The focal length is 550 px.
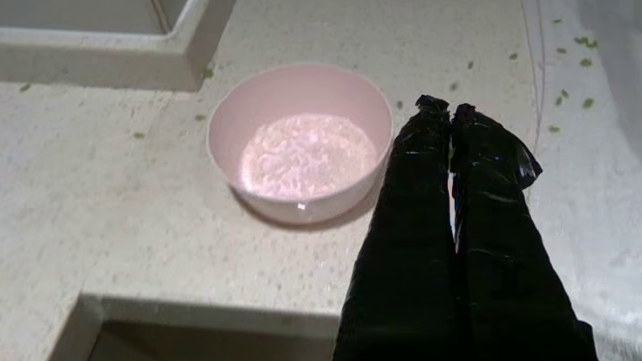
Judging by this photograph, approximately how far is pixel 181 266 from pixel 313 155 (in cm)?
11.5

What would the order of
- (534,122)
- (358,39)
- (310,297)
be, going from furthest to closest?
(358,39) > (534,122) > (310,297)

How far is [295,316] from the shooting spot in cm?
33.8

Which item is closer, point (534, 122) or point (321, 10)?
point (534, 122)

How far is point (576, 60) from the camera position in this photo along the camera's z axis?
0.432 meters

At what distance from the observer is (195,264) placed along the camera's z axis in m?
0.359

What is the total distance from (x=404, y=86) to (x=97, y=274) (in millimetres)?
256

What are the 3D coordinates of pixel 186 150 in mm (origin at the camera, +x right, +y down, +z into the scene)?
(-94, -21, 417)

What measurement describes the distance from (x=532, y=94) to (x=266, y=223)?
22.9 cm

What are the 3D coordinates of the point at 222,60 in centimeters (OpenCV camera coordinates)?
(-7.9, -10.1, 47.5)

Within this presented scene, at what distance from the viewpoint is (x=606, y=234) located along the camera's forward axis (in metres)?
0.334

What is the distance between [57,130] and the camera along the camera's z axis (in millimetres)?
440

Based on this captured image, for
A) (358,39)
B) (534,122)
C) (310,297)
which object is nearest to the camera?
(310,297)

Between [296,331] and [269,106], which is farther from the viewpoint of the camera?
[269,106]

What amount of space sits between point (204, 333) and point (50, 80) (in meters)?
0.236

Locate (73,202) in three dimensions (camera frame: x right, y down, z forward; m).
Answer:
(-0.164, 0.015, 0.398)

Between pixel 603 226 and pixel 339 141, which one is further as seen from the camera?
pixel 339 141

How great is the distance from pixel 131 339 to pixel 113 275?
0.262 feet

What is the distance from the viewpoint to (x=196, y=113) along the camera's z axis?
43.9cm

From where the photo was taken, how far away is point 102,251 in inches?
14.65

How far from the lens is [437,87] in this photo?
0.434 m

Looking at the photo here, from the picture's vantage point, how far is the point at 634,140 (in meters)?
0.377

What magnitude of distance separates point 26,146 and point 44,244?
0.093 meters
